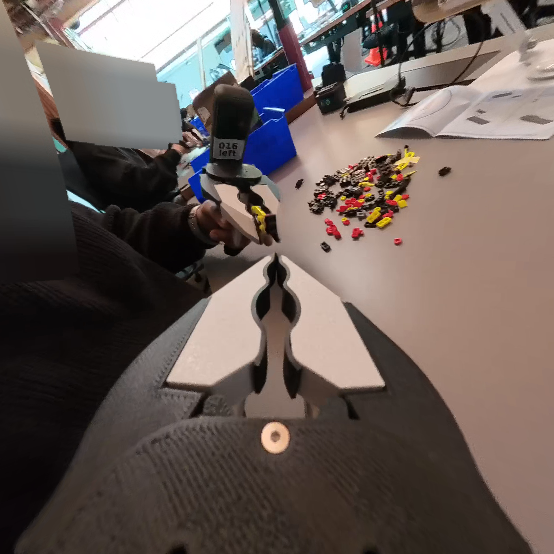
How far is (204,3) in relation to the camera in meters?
4.182

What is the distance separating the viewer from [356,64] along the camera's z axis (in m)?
2.703

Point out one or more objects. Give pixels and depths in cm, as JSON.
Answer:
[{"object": "worktop", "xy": [449, 269], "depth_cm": 21.9}]

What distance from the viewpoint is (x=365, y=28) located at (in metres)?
2.364

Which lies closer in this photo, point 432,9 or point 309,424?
point 309,424

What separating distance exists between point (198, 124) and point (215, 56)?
4.428 meters

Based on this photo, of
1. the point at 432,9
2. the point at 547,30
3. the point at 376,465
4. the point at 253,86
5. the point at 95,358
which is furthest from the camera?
the point at 253,86

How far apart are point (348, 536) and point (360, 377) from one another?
3.4 centimetres

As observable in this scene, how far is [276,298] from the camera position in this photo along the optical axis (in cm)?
30.6

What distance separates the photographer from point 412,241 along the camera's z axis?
26.1 cm

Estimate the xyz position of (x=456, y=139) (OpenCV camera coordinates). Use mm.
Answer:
(258, -198, 335)

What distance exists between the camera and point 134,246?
0.407 metres

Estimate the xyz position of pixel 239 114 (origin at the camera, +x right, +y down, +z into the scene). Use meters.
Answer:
(-0.043, -0.188, 0.268)

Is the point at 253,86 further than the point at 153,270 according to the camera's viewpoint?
Yes

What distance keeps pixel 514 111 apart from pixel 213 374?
0.478 m

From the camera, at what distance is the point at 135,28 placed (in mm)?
4171

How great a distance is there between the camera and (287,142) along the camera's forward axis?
1.892 ft

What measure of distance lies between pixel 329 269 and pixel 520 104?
1.109ft
